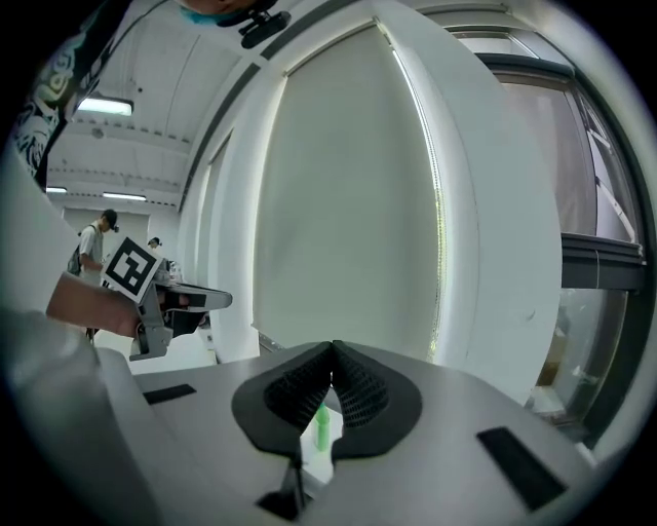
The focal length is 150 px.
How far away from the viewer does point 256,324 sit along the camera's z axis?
29.15 inches

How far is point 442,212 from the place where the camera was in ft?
0.903

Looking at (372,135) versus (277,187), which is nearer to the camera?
(372,135)

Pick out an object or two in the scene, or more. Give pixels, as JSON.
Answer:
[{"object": "bottle", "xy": [323, 426]}]

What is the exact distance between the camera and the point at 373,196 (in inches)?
15.27

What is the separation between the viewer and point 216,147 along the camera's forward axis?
1581 mm

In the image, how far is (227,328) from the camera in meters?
0.681

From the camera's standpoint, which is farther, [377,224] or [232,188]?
[232,188]

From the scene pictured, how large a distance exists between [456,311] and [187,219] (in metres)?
3.414

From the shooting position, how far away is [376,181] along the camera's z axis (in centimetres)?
38.2

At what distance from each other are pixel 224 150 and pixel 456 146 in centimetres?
234.2

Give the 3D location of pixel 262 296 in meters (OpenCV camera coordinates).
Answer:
(-0.322, 0.161, 0.699)

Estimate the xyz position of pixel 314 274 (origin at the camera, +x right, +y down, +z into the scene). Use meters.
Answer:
(-0.050, 0.040, 0.502)

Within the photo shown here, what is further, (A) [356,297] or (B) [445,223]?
(A) [356,297]

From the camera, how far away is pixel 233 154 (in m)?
0.655

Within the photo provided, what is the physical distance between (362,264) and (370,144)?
361mm

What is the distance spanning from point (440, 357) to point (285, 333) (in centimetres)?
54.0

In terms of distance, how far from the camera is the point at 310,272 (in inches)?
20.20
